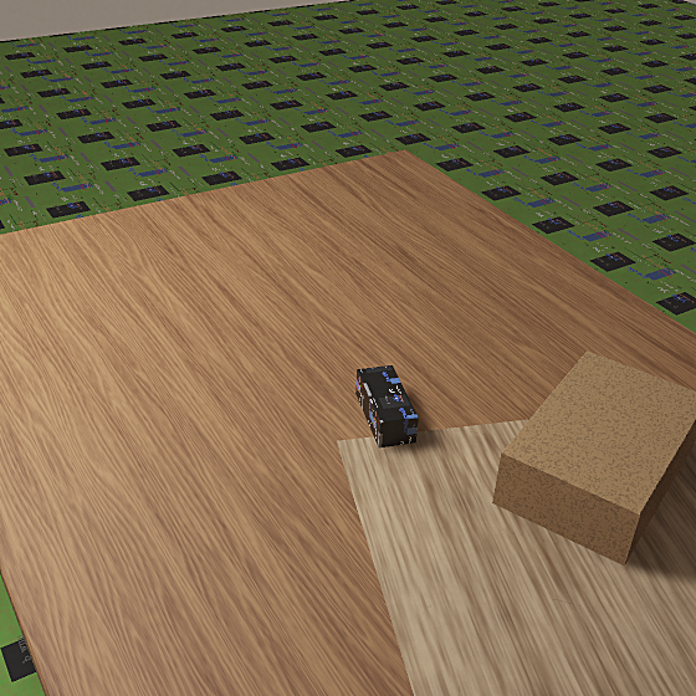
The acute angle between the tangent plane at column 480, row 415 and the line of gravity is 90°.
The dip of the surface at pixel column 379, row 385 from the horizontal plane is 0°.
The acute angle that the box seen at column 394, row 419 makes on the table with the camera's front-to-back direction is 16°.
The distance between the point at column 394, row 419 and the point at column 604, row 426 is 210 millimetres.
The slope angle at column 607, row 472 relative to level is 0°.
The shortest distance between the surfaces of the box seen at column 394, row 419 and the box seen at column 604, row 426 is 108 millimetres.
